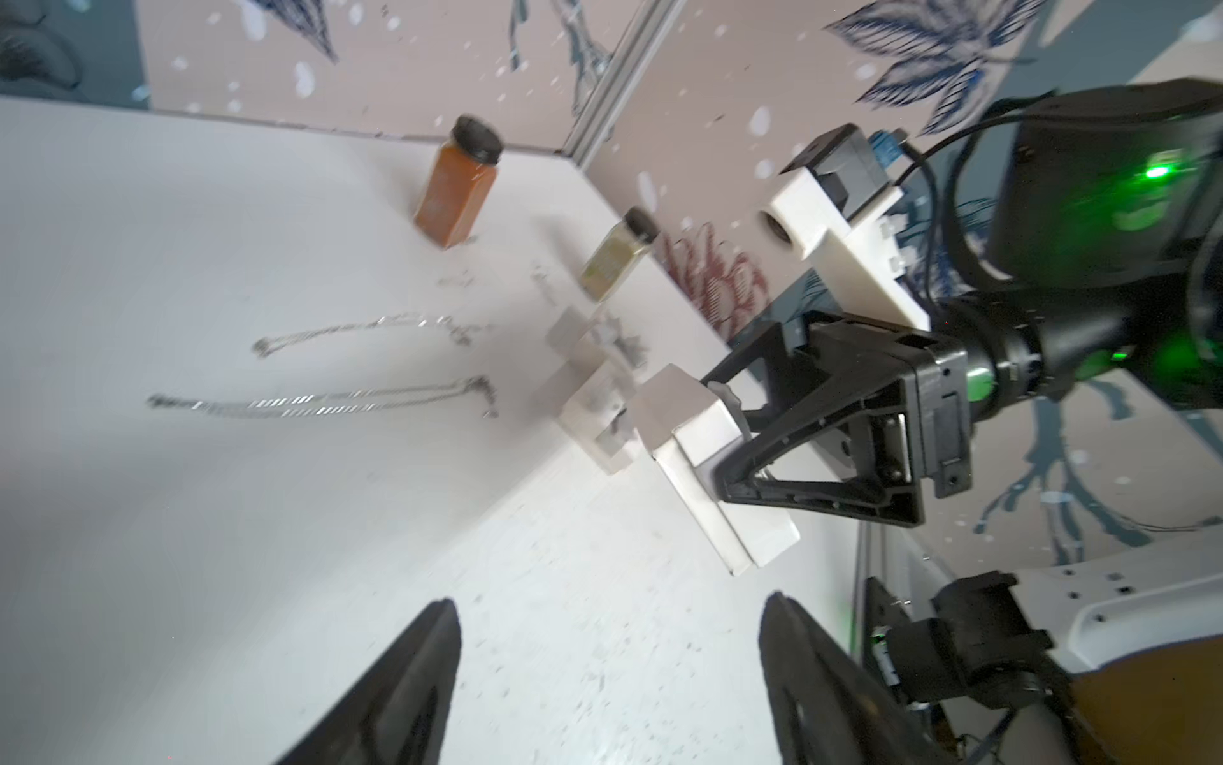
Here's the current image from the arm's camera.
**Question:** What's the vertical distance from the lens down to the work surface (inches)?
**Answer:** About 10.7 in.

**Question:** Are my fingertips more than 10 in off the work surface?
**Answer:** Nope.

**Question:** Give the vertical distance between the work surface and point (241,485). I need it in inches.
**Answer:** About 0.0 in.

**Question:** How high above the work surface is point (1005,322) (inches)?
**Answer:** About 10.8 in.

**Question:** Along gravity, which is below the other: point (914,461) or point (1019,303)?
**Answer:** Point (914,461).

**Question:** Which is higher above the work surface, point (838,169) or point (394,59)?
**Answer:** Point (838,169).

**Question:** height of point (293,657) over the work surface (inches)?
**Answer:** About 0.0 in.

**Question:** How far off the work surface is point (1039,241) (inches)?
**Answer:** About 11.8 in.

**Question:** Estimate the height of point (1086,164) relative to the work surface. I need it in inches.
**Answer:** About 12.7 in.

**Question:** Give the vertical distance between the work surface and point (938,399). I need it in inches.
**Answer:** About 9.6 in.

